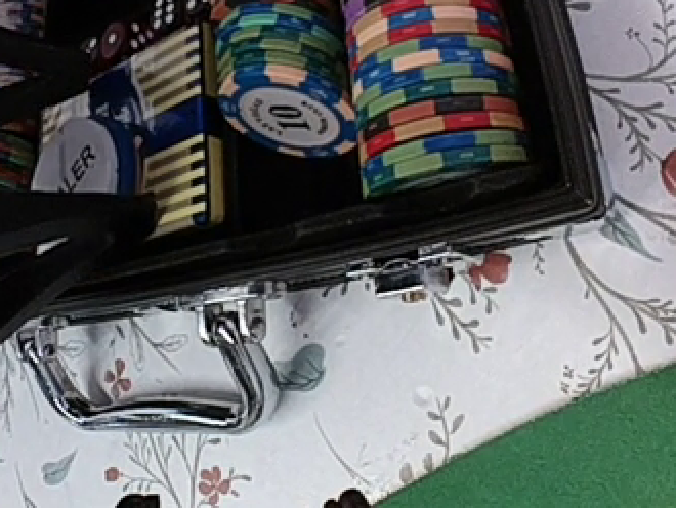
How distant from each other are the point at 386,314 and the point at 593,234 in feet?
0.194

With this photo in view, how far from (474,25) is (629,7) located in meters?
0.050

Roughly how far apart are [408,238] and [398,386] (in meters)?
0.051

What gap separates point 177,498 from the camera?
22.0 centimetres

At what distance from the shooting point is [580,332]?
0.523ft

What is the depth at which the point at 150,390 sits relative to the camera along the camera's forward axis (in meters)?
0.233

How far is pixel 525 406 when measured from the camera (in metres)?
0.165

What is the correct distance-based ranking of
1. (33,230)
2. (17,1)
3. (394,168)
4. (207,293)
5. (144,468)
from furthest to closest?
(17,1)
(144,468)
(207,293)
(33,230)
(394,168)

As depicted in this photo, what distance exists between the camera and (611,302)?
0.156m

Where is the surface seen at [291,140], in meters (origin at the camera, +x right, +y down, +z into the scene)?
(-0.013, -0.032, 0.192)

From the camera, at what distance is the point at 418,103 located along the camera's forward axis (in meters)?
0.140

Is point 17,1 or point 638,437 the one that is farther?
point 17,1

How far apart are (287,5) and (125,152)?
0.070 m

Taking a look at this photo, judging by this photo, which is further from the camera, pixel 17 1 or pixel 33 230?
pixel 17 1

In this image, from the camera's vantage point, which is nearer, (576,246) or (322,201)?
(576,246)

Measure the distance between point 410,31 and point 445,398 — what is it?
91 mm

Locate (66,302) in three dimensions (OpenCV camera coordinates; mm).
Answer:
(-87, 17, 215)

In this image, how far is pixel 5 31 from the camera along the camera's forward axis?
19.6cm

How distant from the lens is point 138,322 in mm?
241

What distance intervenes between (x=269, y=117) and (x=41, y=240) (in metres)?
0.068

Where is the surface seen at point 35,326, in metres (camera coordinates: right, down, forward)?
(-0.105, 0.028, 0.230)

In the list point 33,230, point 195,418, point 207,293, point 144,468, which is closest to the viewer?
point 33,230

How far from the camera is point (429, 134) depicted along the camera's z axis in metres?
0.138
